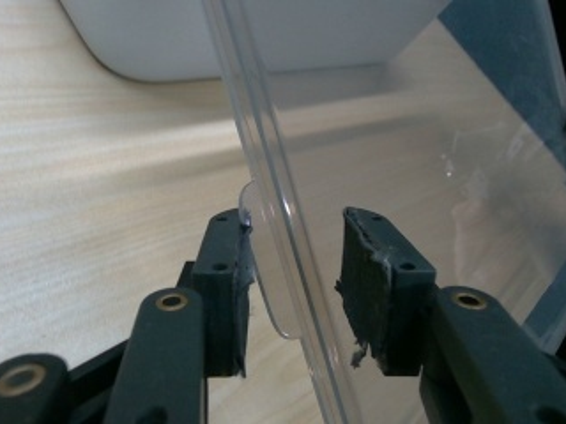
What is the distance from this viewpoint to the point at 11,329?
0.12 meters

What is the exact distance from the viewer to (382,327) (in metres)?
0.08

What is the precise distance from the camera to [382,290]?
77 mm

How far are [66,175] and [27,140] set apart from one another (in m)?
0.02

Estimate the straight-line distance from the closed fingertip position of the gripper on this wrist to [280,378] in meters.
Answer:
0.08

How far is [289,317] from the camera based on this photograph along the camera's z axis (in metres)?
0.14

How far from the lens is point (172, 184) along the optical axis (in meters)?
0.18

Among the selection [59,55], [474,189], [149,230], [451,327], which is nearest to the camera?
[451,327]

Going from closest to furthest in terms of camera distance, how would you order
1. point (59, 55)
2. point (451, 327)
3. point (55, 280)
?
point (451, 327) < point (55, 280) < point (59, 55)

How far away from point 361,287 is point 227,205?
0.12m

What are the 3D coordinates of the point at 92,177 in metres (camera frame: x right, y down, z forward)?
(-0.082, -0.015, 0.161)

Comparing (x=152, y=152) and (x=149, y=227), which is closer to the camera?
(x=149, y=227)

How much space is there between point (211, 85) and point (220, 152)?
0.05 m

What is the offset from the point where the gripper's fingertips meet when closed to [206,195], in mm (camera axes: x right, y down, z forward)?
(-42, -16, 74)

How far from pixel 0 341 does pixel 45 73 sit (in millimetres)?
123

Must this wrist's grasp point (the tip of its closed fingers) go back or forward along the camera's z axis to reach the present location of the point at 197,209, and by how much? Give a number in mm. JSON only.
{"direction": "forward", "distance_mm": 67}

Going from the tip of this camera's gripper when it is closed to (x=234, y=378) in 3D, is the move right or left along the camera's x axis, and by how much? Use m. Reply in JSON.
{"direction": "left", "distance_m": 0.024}

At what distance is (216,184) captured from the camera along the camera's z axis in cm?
19.5

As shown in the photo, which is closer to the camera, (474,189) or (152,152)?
(152,152)

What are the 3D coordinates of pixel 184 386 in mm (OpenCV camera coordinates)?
(-13, 23, 51)

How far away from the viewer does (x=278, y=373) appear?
16.2 centimetres

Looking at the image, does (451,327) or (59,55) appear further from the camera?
(59,55)

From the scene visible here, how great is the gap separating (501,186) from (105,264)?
23.1cm

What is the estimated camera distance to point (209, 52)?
0.666 feet

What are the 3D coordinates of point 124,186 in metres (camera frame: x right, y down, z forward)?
(-0.070, -0.011, 0.167)

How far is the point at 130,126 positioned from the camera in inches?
7.27

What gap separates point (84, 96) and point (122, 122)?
2.2 centimetres
